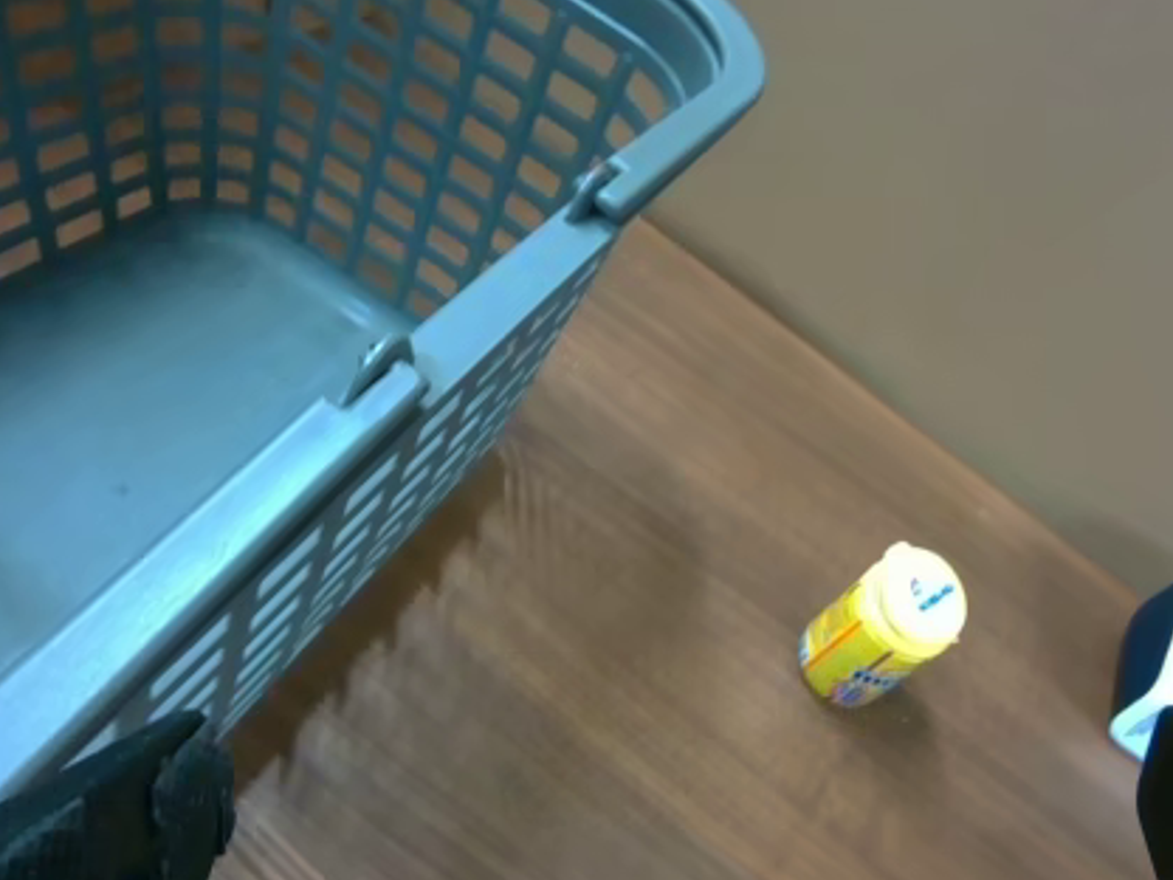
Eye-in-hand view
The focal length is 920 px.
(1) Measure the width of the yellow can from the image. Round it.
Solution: Approximately 5 cm
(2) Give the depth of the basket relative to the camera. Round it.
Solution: Approximately 51 cm
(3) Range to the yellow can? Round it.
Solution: Approximately 47 cm
